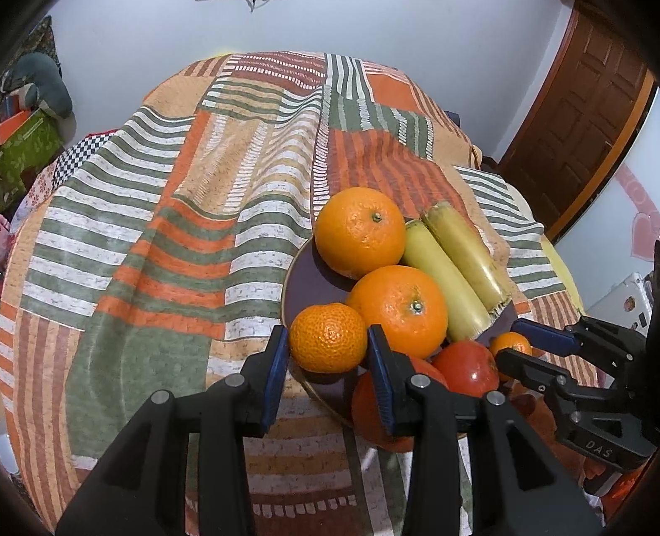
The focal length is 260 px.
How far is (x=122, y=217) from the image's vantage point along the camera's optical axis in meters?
0.18

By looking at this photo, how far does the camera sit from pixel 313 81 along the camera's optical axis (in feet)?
1.29

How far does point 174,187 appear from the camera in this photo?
0.728 ft

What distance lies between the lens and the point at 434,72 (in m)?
1.09

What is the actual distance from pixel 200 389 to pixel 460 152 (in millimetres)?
557

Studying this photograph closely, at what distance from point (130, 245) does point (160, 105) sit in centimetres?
23.5

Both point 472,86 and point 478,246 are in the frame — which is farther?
point 472,86

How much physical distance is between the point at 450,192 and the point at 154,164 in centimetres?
35.8

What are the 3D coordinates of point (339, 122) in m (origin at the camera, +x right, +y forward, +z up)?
(0.014, 0.336, 0.215)

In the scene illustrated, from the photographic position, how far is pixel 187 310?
0.16m

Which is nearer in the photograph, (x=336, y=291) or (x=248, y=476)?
(x=248, y=476)

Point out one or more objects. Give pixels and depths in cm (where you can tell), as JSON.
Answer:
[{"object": "wooden door", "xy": [580, 102]}, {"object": "small mandarin", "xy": [328, 337], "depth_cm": 10.4}, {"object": "cloth", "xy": [162, 207], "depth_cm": 17.7}]

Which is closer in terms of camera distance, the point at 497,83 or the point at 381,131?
the point at 381,131

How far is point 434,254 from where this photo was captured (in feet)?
0.61

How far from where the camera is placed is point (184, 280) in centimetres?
17.1

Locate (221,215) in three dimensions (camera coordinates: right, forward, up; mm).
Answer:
(-99, 216, 48)

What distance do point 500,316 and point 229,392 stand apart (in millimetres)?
212

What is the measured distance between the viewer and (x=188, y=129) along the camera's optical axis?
0.849 feet
